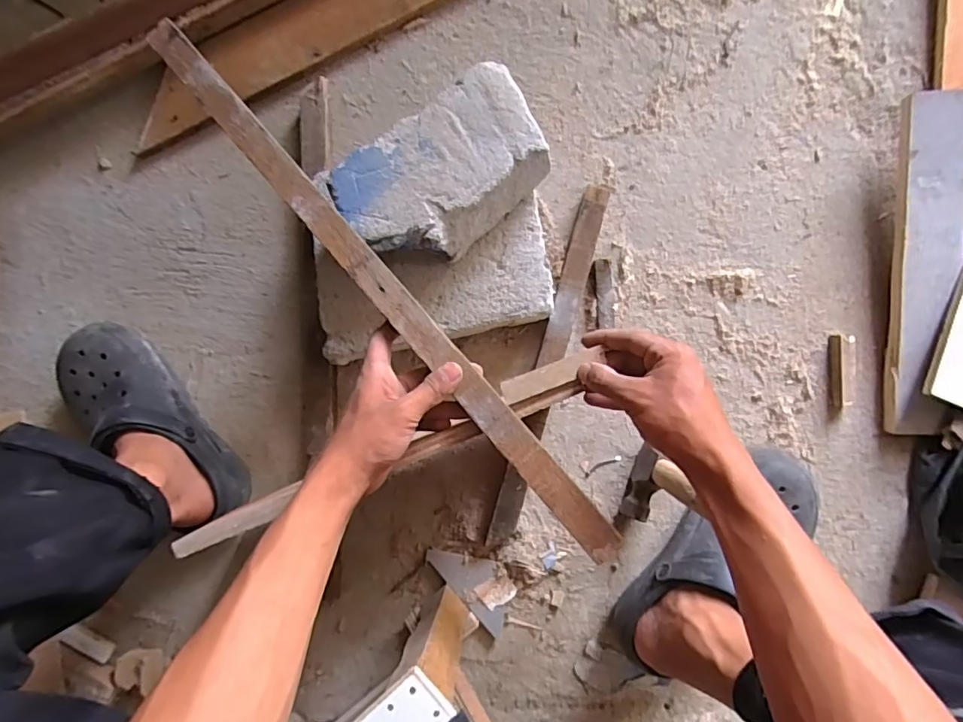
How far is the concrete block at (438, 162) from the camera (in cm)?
53.2
